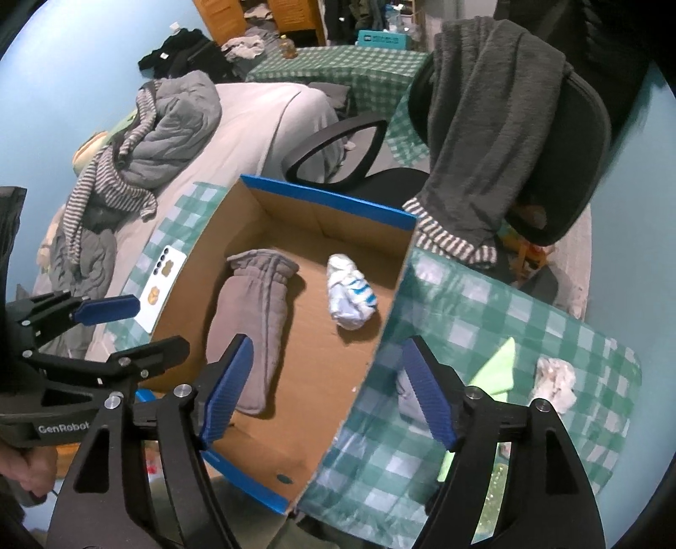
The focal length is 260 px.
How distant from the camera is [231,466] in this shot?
0.193m

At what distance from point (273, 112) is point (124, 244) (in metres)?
0.852

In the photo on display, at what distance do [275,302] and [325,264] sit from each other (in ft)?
0.288

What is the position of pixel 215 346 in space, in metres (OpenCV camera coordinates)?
(-0.143, 0.093, 0.305)

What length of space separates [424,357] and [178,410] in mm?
95

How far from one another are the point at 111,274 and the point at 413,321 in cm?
114.4

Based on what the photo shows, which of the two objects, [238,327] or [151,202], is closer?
[238,327]

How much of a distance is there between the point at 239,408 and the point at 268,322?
4.92 inches

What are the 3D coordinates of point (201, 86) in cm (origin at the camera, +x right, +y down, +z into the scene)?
(-62.7, -93.7, 94.7)

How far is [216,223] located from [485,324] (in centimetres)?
36.0

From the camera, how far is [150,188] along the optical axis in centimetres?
88.3

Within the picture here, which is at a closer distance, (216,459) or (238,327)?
(216,459)

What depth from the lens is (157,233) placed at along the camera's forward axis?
45.6 cm

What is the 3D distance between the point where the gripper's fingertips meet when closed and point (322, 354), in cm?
19.4

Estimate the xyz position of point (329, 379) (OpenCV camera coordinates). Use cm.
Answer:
(0.4, 12.8, 29.9)

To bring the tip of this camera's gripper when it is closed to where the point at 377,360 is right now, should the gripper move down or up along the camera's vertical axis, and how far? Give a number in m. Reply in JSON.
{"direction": "down", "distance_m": 0.068}

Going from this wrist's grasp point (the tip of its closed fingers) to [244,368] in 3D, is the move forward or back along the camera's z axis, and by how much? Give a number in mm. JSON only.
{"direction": "back", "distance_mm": 21}

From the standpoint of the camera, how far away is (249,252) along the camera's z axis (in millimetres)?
310

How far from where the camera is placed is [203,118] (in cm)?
88.7

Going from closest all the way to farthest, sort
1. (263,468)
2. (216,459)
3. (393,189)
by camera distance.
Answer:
(216,459) → (263,468) → (393,189)

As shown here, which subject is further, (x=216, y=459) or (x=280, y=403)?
(x=280, y=403)

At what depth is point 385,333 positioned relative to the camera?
0.306m

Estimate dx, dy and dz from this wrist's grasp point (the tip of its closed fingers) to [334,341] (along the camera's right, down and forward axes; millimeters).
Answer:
(9, 47, 185)

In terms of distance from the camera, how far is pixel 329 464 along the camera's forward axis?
260mm

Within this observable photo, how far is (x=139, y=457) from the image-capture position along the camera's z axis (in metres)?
0.060

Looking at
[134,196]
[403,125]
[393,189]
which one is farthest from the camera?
[403,125]

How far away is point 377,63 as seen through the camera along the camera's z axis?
3.642 feet
